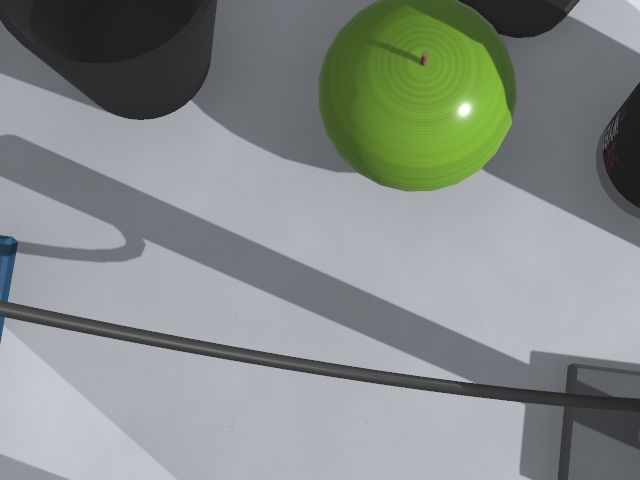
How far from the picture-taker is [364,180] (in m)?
0.572

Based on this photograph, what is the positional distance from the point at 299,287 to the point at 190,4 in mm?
136

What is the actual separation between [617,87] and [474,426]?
0.166m

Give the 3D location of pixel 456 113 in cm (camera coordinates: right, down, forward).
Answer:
(5.4, -5.0, 50.4)

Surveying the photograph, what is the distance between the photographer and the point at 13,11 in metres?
0.492

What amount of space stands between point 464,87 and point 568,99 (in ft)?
0.307

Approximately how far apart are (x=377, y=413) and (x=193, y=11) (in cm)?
19.7

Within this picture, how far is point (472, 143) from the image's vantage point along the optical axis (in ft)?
1.681

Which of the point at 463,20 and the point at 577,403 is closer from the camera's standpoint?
the point at 577,403

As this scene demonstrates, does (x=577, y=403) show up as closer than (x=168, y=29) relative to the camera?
Yes

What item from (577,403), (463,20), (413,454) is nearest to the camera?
(577,403)

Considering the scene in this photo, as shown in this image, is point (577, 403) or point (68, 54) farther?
point (68, 54)

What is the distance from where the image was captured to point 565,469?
53.4cm

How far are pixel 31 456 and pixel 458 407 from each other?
184 millimetres

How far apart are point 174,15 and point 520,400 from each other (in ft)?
0.840

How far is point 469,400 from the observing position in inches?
21.77

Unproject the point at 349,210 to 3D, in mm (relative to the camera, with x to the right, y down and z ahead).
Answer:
(13, -13, 569)

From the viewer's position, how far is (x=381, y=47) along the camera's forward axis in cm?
50.6

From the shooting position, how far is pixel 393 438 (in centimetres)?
55.0

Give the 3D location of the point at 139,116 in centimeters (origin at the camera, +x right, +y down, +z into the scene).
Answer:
(-8.0, -5.5, 56.9)

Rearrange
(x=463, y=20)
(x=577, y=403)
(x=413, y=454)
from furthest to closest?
(x=413, y=454) > (x=463, y=20) > (x=577, y=403)

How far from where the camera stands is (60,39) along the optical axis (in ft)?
1.817

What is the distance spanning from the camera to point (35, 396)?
0.554 m
